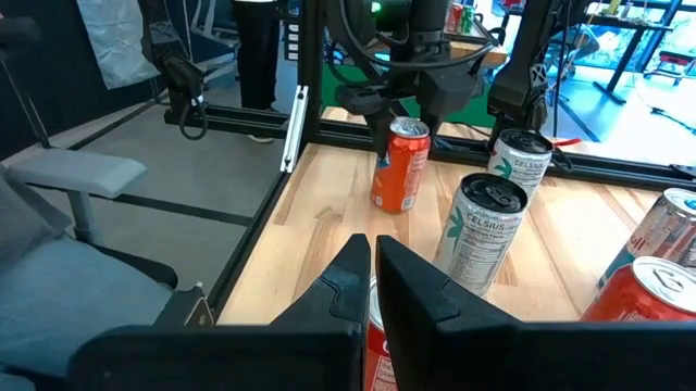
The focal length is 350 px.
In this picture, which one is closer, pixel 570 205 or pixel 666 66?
pixel 570 205

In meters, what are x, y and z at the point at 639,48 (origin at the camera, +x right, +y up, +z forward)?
(3.345, 1.642, 3.980)

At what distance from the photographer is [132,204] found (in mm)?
1787

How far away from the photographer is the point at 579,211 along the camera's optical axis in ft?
1.820

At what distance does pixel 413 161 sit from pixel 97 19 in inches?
104.61

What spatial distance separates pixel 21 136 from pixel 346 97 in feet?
8.312

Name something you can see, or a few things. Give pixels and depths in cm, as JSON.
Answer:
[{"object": "can", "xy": [399, 164], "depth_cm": 45.0}]

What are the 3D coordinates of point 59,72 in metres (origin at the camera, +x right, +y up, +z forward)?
(-1.756, 0.739, 2.146)

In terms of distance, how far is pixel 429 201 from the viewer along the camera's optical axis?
544 mm

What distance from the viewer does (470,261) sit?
11.75 inches

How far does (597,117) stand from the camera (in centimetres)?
337.6

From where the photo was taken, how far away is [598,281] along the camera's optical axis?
0.429 meters

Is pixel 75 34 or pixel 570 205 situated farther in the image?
pixel 75 34

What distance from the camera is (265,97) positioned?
2417mm

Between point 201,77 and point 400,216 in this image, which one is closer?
point 400,216

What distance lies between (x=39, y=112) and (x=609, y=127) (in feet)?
14.347

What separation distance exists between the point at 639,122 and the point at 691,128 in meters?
0.401

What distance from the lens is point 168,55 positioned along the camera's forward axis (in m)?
0.633
